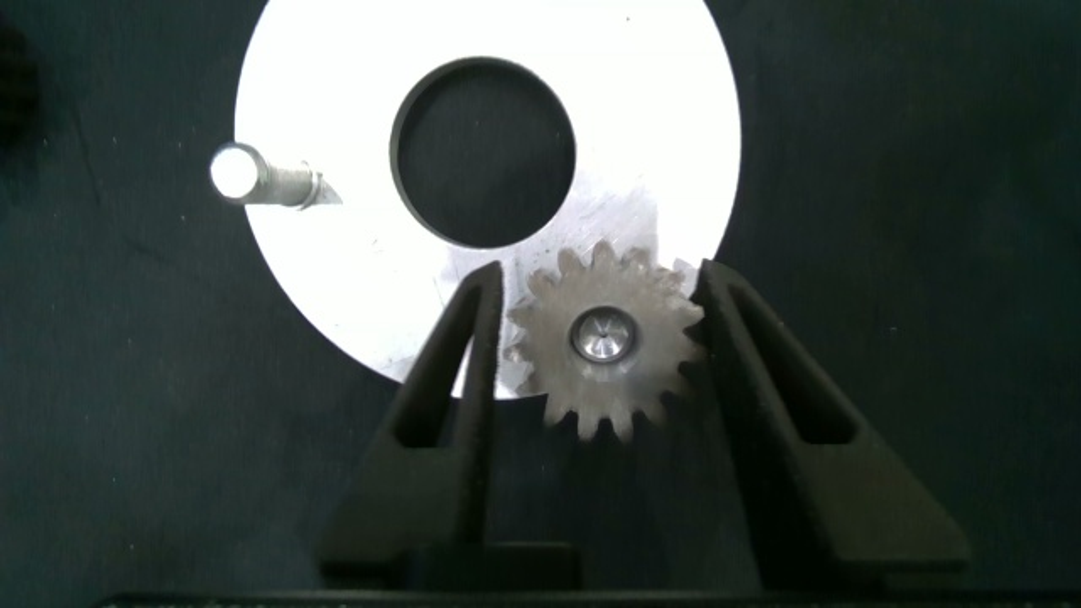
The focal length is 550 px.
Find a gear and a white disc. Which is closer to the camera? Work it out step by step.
Gear: at (605, 314), depth ≈ 11.5 cm
White disc: at (629, 58), depth ≈ 14.3 cm
Comparison: 11.5 < 14.3
Closer to the camera: gear
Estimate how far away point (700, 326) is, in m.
0.115
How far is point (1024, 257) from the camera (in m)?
0.152
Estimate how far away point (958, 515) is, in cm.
16.5
